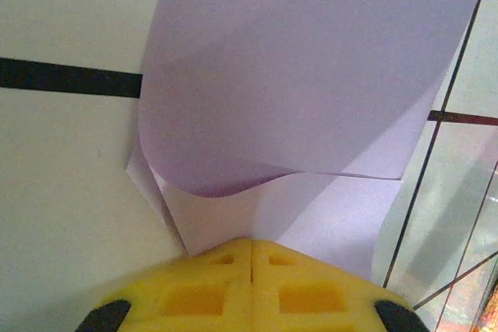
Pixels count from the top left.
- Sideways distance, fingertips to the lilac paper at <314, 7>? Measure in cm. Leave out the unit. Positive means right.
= 1.5
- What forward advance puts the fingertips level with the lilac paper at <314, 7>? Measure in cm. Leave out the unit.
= 1.9
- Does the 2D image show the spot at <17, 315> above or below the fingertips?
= below
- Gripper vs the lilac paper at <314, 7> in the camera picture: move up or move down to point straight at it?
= up
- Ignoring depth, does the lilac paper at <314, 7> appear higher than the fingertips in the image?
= yes
